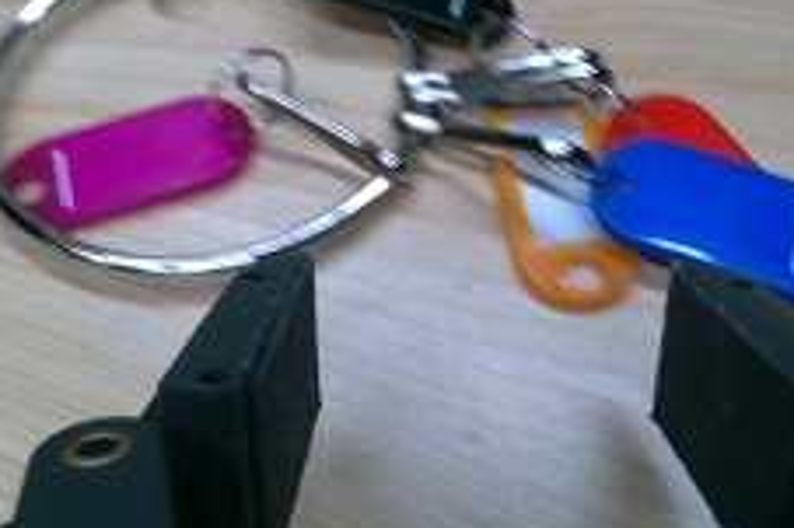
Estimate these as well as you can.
how long the pink tag in real life
Measure in mm. 44 mm, roughly.
